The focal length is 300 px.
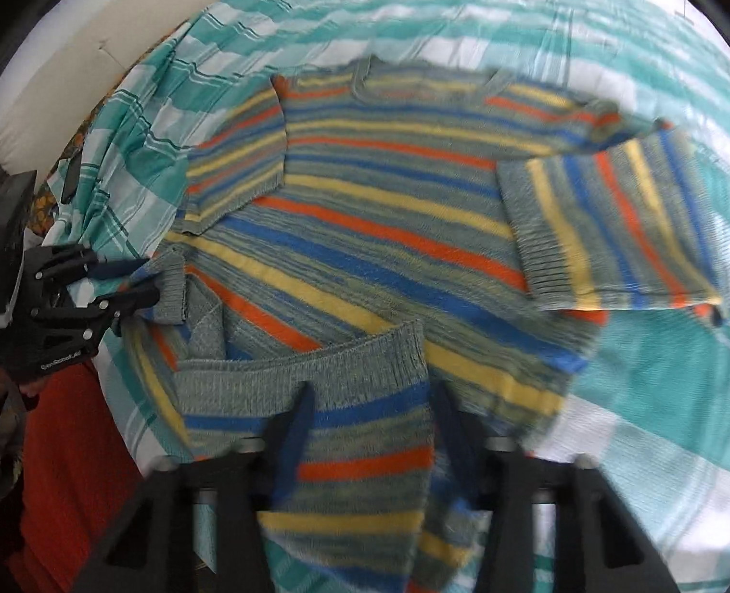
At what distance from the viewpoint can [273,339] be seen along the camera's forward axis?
0.609ft

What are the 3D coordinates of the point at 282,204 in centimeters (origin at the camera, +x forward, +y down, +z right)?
(23.1, -7.6, -6.7)

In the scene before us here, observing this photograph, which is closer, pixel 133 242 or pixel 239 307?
pixel 239 307

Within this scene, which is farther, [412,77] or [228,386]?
[412,77]

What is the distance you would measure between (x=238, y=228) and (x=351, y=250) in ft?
0.38

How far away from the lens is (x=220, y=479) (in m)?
0.06

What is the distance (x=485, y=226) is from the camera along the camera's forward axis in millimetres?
169

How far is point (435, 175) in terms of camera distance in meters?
0.20

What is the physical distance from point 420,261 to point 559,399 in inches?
4.30

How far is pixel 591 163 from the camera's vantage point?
157 mm

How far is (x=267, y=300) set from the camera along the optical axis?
0.20 m

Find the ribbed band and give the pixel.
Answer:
[301, 372]

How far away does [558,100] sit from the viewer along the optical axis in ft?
0.61

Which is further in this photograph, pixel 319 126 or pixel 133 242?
pixel 133 242

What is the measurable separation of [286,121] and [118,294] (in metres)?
0.25

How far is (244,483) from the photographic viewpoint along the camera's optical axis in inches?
2.44

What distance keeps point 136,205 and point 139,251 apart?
0.468 feet

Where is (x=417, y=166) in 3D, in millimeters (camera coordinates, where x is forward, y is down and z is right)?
(204, -96, 38)
